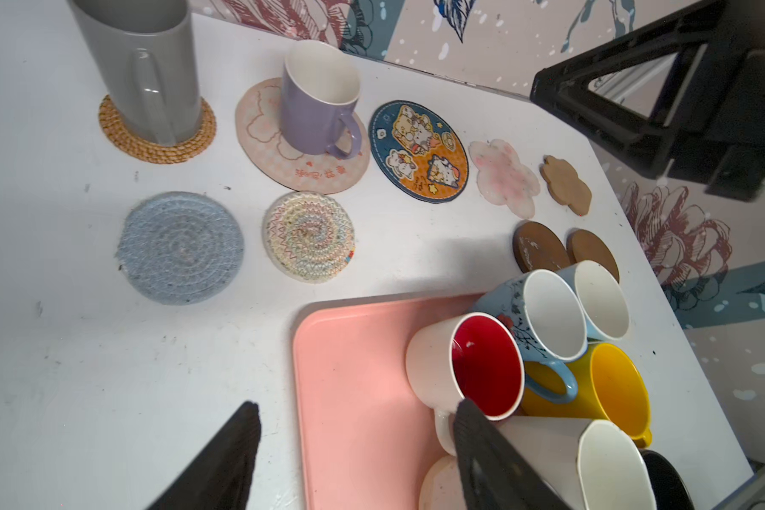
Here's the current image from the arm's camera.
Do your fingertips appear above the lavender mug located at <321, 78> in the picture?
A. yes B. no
B
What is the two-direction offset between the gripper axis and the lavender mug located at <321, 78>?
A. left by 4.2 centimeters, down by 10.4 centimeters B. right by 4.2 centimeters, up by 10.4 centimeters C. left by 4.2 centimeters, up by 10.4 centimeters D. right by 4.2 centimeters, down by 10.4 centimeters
C
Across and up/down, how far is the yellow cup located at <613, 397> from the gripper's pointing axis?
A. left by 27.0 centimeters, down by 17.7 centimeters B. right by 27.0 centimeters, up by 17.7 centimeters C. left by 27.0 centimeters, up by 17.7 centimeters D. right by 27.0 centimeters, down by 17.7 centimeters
D
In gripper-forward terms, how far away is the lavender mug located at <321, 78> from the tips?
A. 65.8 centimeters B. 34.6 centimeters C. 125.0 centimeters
B
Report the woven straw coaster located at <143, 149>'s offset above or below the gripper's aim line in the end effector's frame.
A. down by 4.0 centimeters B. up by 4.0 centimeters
B
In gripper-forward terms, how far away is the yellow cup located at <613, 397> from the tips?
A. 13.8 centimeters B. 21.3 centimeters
A
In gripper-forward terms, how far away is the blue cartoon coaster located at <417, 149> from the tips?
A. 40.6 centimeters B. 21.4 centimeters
A
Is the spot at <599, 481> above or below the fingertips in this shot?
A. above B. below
B
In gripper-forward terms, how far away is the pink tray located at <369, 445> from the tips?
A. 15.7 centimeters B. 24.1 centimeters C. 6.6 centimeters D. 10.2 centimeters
D
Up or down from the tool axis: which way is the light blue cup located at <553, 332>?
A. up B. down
B
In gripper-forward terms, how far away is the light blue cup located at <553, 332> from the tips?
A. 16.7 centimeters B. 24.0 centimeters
A
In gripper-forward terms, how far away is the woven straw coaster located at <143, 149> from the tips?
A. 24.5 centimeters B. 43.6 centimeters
A
